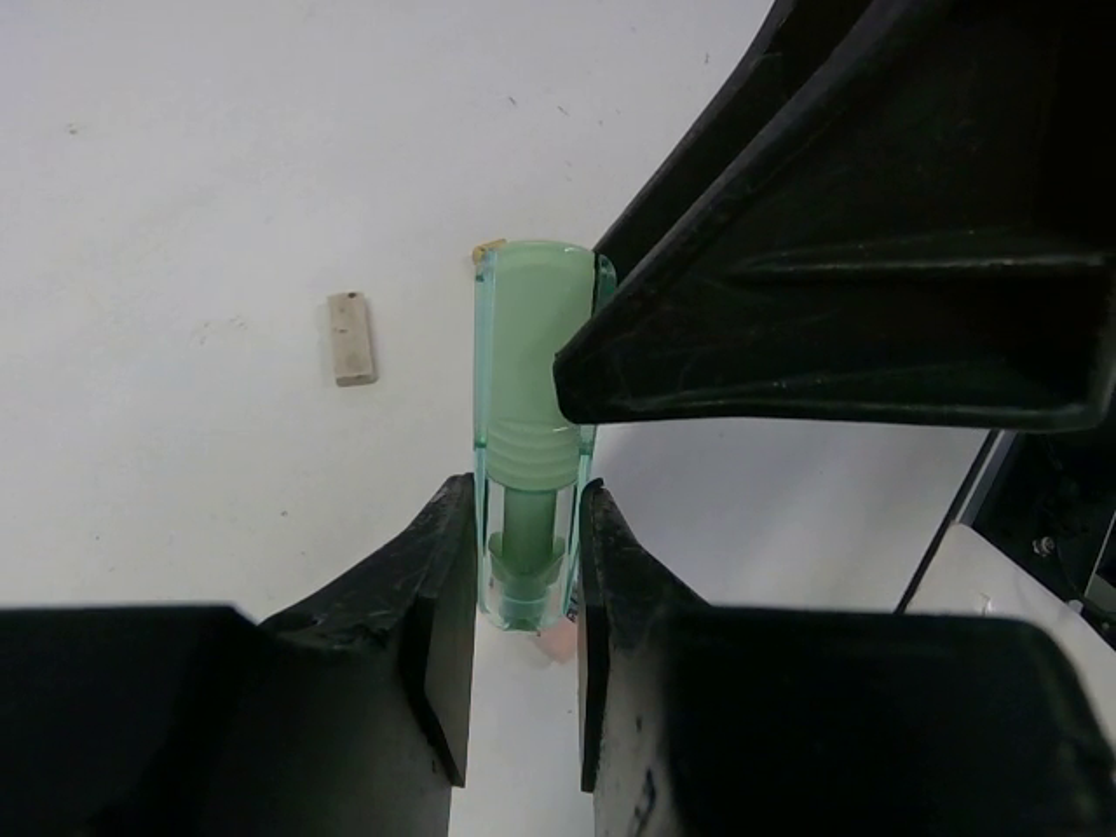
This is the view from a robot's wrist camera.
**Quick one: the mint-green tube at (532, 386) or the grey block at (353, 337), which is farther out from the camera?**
The grey block sits farther back.

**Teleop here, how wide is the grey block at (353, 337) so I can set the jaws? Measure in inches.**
I'd estimate 0.9 inches.

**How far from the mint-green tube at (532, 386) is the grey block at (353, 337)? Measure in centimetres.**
Around 26.6 centimetres, point to point.

